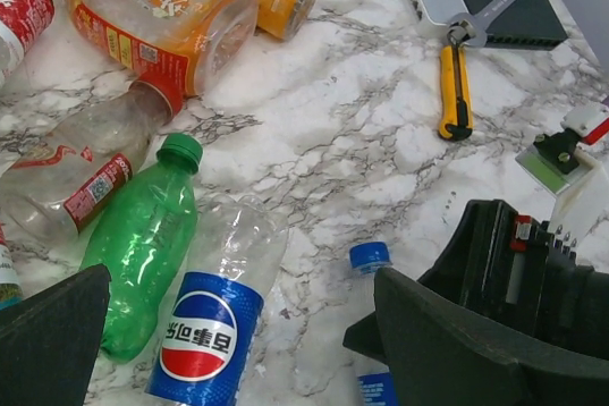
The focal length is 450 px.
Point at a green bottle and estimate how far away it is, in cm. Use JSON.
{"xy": [142, 235], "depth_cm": 27.0}
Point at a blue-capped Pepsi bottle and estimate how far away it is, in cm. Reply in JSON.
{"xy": [240, 238], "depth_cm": 29.0}
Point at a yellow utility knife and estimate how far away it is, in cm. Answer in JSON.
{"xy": [457, 124], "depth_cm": 45.9}
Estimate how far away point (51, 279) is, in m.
0.298
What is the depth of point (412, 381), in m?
0.113
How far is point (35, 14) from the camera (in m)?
0.320
